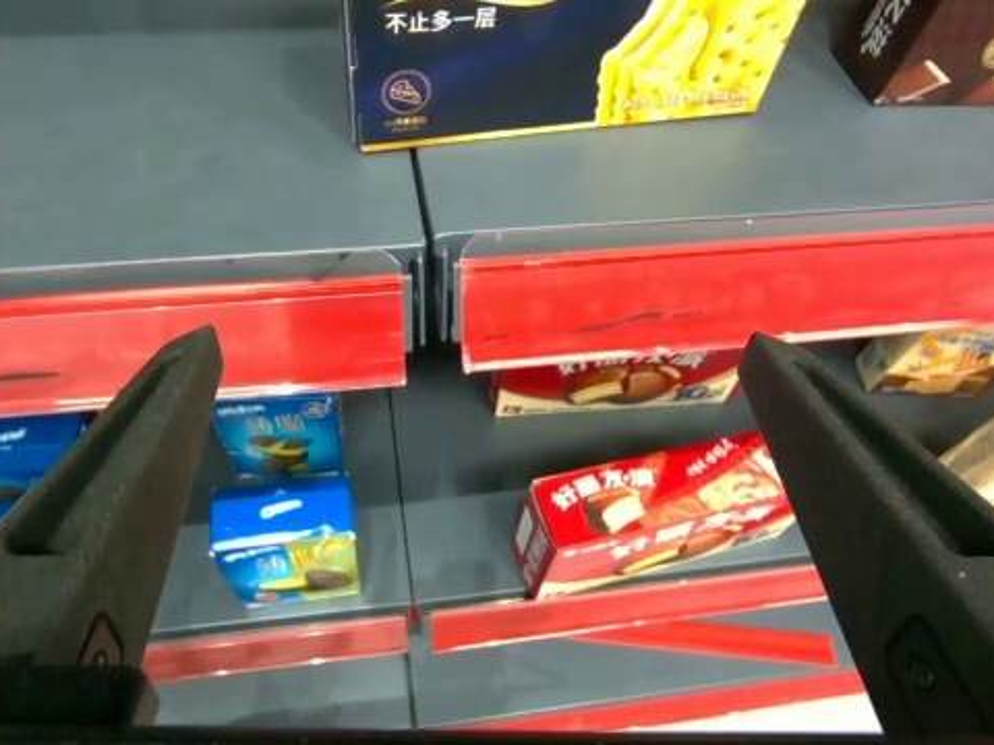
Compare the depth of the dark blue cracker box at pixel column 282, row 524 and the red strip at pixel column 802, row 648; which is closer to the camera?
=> the dark blue cracker box
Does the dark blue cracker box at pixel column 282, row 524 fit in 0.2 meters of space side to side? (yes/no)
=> yes
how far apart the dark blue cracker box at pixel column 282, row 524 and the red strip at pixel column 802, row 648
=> 47.0 centimeters
